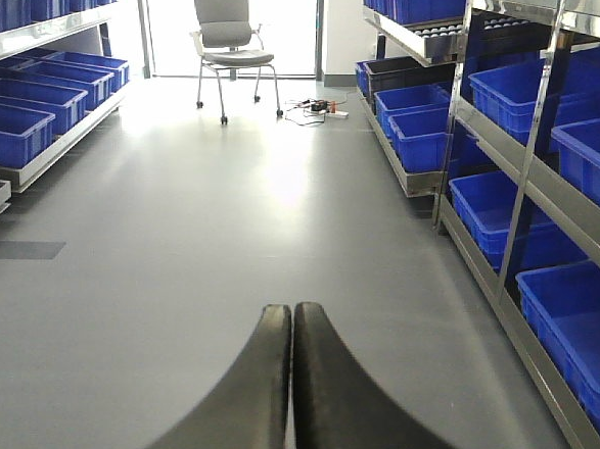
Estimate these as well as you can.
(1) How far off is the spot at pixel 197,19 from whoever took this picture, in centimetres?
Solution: 386.8
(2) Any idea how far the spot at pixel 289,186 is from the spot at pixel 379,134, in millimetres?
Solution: 620
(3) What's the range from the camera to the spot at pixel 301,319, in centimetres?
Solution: 10.7
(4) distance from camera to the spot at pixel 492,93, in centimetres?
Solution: 151.4
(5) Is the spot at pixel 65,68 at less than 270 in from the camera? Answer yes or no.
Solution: yes
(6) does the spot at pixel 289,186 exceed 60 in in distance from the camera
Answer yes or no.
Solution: yes
